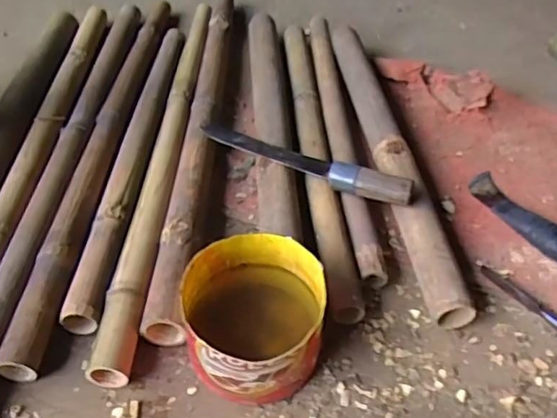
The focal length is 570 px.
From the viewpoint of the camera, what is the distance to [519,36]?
113.4 centimetres

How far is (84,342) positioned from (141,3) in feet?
2.806

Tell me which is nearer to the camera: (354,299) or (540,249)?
(354,299)

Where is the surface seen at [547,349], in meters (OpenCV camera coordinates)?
(0.302, 0.158, 0.644)

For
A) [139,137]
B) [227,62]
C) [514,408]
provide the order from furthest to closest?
[227,62] → [139,137] → [514,408]

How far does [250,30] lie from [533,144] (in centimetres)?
55.7

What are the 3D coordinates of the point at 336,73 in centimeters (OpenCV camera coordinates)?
(9.9, -23.3, 97.9)

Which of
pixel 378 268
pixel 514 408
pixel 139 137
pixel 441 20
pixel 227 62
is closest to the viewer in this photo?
pixel 514 408

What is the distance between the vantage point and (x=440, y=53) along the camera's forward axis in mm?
1111

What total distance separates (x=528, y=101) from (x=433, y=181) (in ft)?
0.914

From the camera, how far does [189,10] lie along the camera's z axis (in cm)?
121.8

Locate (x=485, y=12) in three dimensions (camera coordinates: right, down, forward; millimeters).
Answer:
(444, -421, 1213)

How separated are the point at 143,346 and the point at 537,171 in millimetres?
594

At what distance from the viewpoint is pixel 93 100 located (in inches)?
35.22

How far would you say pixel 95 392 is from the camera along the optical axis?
59.7 centimetres

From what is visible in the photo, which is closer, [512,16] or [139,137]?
[139,137]

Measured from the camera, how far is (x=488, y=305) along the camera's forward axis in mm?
685

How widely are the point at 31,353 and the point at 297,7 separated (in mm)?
934

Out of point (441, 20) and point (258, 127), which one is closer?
point (258, 127)

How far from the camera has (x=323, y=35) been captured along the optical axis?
1.044 metres

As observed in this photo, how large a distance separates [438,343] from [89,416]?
0.380m

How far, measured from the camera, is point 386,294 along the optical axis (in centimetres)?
69.6

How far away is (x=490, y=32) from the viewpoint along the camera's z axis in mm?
1141
